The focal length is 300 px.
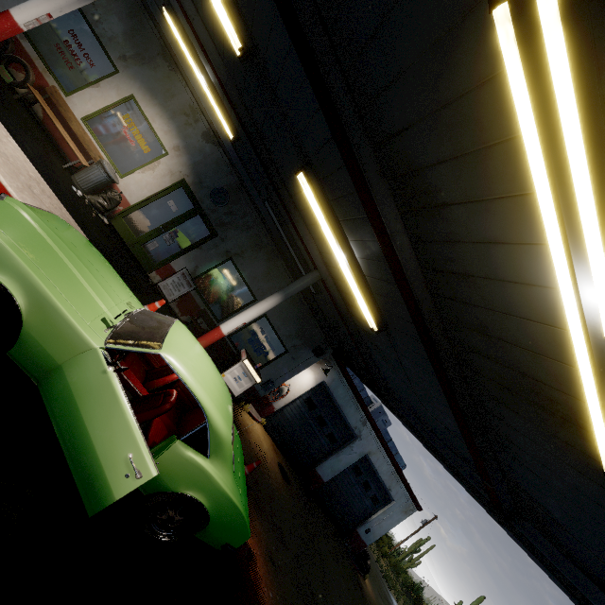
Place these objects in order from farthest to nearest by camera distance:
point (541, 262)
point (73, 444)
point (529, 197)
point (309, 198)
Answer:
point (309, 198), point (73, 444), point (541, 262), point (529, 197)

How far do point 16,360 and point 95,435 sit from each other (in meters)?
1.08

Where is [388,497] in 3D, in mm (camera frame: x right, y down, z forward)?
(4419, 9972, 15453)

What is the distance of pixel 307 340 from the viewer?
1139cm

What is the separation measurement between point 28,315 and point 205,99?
851cm

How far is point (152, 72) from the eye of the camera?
28.0ft

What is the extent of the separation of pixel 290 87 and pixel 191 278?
7337 mm

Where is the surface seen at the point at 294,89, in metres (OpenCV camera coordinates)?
(-0.10, -2.59, 3.68)

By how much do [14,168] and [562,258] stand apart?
24.8ft

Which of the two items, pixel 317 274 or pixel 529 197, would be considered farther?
pixel 317 274

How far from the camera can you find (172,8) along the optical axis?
6715 millimetres

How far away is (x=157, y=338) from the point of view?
3.69 metres

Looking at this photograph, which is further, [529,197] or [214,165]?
[214,165]

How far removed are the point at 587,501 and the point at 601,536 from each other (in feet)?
1.57

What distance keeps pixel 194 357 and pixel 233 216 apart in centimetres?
679

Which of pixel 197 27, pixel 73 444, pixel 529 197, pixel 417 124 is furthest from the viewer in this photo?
pixel 197 27

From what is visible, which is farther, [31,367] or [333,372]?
[333,372]

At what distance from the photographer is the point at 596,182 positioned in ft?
4.40

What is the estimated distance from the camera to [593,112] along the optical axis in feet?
4.02

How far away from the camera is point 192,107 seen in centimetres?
895

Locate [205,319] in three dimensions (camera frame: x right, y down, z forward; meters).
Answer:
(-3.24, 0.55, 10.12)

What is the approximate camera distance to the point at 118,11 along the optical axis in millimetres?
8078

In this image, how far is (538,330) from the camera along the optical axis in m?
2.27
